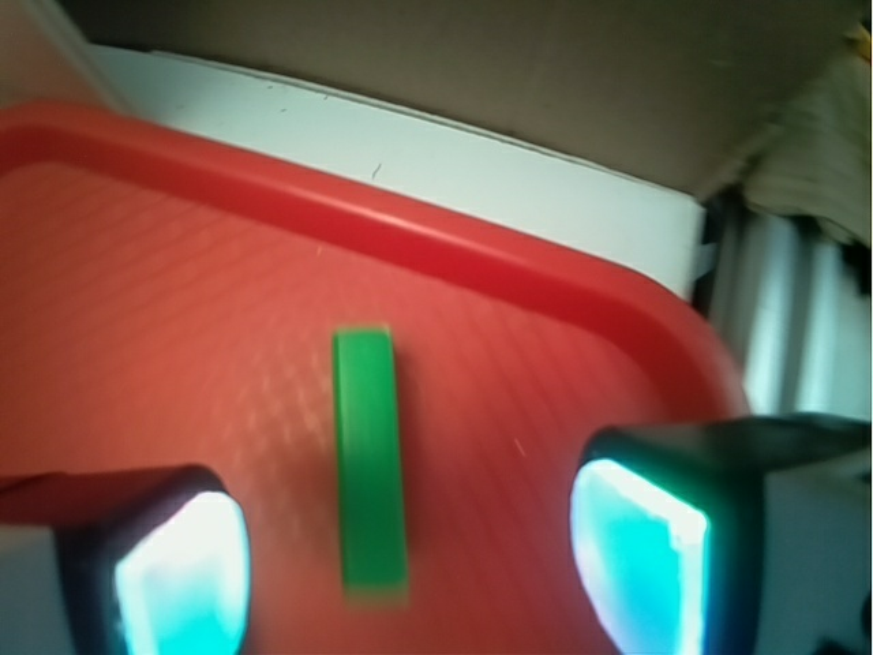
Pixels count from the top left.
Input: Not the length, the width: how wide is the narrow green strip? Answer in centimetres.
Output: roughly 1.4 centimeters
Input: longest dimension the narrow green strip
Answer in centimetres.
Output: Around 6.1 centimeters long.
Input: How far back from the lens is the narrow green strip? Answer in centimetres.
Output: Its depth is about 10.3 centimeters.
